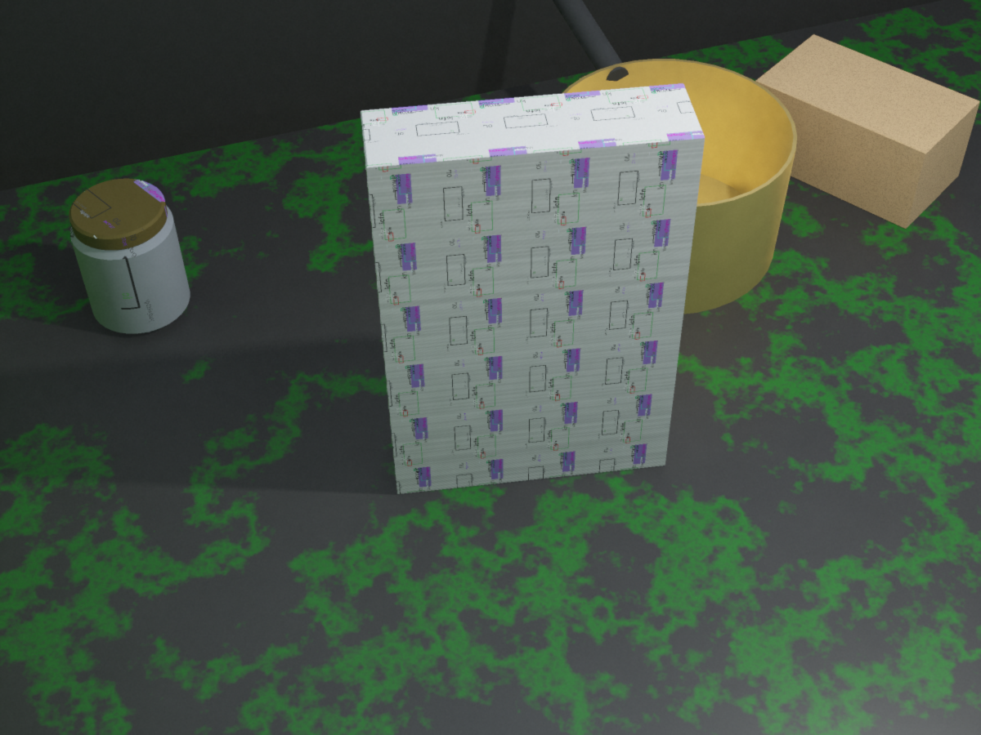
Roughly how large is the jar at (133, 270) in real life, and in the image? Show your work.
Physical span ≈ 12.3 cm
Edges: (107, 180), (152, 331)
Span in pixels = sqrt((152 - 107)^2 + (331 - 180)^2) = 158 px
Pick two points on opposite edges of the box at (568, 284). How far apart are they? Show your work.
Physical span ≈ 19.7 cm
Edges: (378, 302), (687, 273)
Span in pixels = sqrt((687 - 378)^2 + (302 - 273)^2) = 310 px
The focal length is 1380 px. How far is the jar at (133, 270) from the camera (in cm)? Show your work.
Depth = focal length * physical span / span in pixels = 1380 * 12.3 / 158 = 107.4 cm
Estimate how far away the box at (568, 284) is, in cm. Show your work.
Depth = focal length * physical span / span in pixels = 1380 * 19.7 / 310 = 87.7 cm
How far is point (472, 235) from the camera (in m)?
0.834
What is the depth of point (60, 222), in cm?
121.9
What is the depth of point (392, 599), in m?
0.937
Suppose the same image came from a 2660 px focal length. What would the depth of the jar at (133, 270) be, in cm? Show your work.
Depth = focal length * physical span / span in pixels = 2660 * 12.3 / 158 = 207.1 cm
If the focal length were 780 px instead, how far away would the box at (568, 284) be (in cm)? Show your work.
Depth = focal length * physical span / span in pixels = 780 * 19.7 / 310 = 49.6 cm
